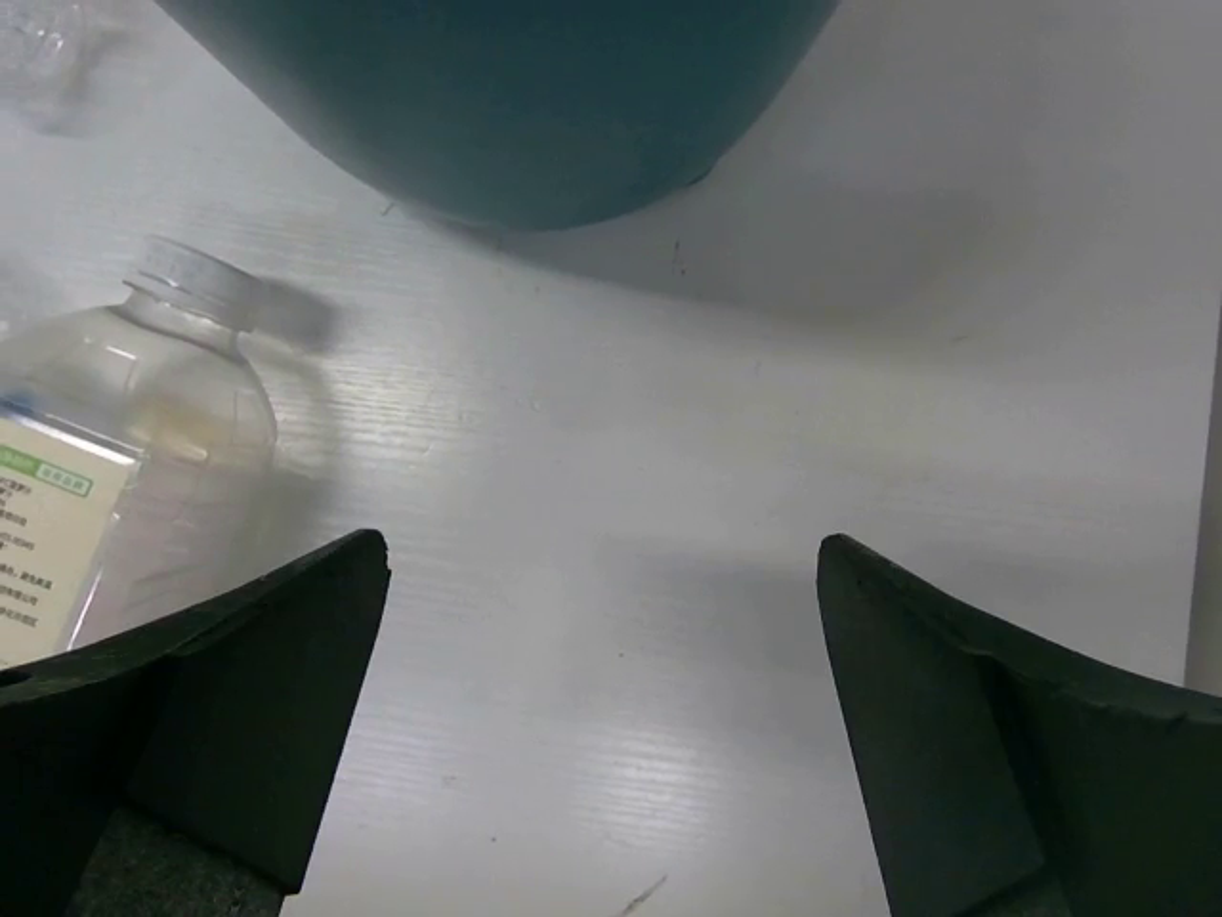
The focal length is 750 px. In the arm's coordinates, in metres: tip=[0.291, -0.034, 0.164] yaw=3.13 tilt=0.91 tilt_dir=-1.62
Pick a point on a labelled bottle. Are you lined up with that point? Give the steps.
Labelled bottle: at (115, 476)
Spot straight below the gripper: (598, 516)
Error right in the image ≈ -0.139 m
Error up in the image ≈ 0.013 m
Image right, in the arm's axes = (cos(yaw), sin(yaw)) = (cos(3.13), sin(3.13)) = (-1.000, 0.012)
Image up, in the arm's axes = (-sin(yaw), cos(yaw)) = (-0.012, -1.000)
Move = error right · image right + error up · image up = -0.139 · (-1.000, 0.012) + 0.013 · (-0.012, -1.000) = (0.139, -0.015) m
Target = tip + move = (0.291, -0.034) + (0.139, -0.015) = (0.430, -0.049) m
Distance to move = √(0.139² + (-0.015)²) = 0.140 m
Lined up (within 0.02 m)? 0.140 ≥ 0.02, so no
